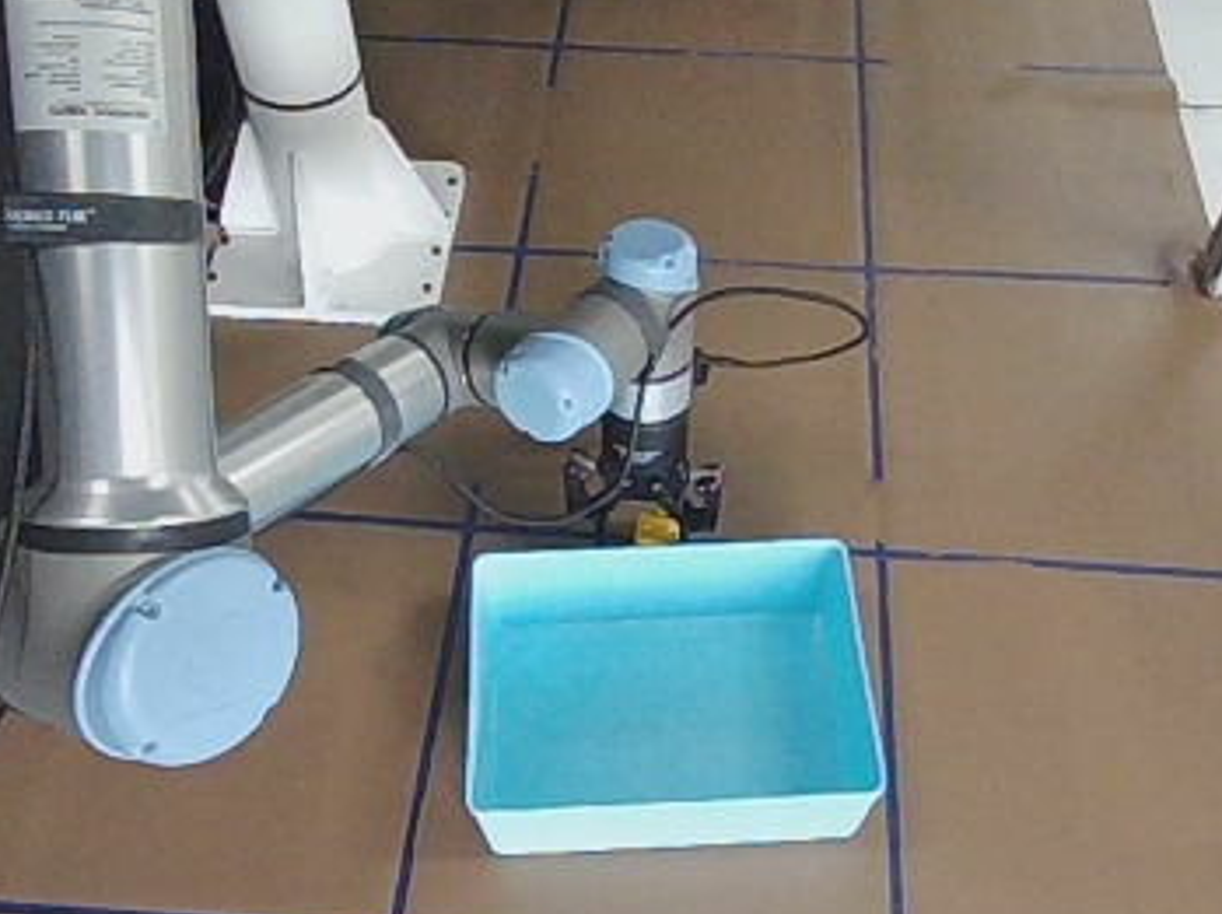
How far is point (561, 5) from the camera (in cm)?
177.2
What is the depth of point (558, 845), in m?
1.053
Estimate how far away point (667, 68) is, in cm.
169.2
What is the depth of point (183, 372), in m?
0.647
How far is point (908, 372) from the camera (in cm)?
137.4
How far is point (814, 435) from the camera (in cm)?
132.7
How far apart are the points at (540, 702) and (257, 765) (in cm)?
24.8
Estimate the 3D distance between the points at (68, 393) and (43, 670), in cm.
14.0
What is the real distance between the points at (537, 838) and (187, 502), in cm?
48.6
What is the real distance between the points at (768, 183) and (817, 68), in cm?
25.0
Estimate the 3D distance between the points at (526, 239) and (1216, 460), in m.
0.787
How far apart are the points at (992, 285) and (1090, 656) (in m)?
0.488
